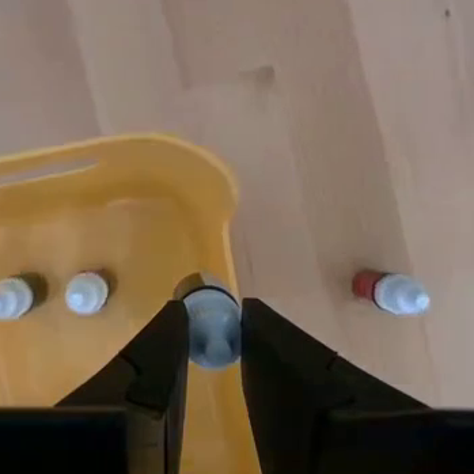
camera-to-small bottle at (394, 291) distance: 0.200 m.
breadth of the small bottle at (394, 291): 0.018 m.
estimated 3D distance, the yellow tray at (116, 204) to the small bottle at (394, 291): 0.139 m.
